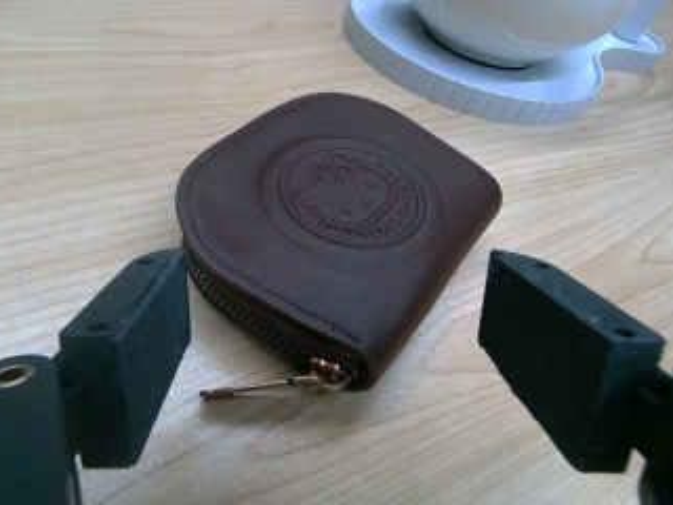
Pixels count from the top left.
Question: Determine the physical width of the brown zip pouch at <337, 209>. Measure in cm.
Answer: about 8.5 cm

